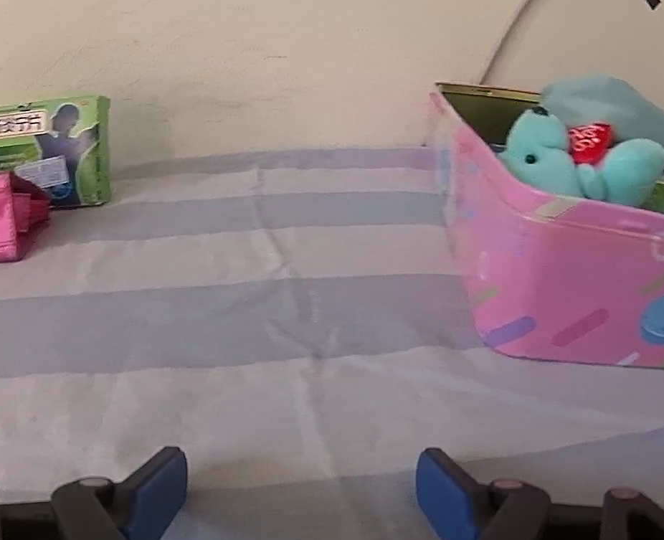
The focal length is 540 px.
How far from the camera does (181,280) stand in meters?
0.264

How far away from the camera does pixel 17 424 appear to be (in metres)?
0.171

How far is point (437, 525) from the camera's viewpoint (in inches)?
4.88

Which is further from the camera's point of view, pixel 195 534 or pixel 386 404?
pixel 386 404

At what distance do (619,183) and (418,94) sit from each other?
0.271 m

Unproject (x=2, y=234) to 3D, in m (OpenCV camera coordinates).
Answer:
(-0.194, -0.026, 0.275)

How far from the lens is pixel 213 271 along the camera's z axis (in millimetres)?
271

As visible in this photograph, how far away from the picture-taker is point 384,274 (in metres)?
0.273

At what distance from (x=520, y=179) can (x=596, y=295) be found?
85 millimetres

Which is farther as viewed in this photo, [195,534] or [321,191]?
[321,191]

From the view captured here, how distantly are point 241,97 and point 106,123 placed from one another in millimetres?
136

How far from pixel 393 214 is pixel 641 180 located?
0.514 feet

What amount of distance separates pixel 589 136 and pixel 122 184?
1.075 ft

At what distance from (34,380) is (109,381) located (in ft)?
0.113

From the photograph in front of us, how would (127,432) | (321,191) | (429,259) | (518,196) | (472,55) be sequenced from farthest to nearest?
(472,55), (321,191), (429,259), (518,196), (127,432)

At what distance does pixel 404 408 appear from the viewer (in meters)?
0.189

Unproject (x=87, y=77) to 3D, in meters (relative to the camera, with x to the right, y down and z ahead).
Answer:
(-0.211, -0.175, 0.416)

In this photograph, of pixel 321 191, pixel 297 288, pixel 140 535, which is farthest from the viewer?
pixel 321 191

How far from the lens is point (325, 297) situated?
9.88 inches

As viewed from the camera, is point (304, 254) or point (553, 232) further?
point (304, 254)

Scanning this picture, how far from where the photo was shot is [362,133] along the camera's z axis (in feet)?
1.620

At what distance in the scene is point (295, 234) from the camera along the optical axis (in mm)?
310

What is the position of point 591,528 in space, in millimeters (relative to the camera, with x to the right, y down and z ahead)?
(49, 46, 83)
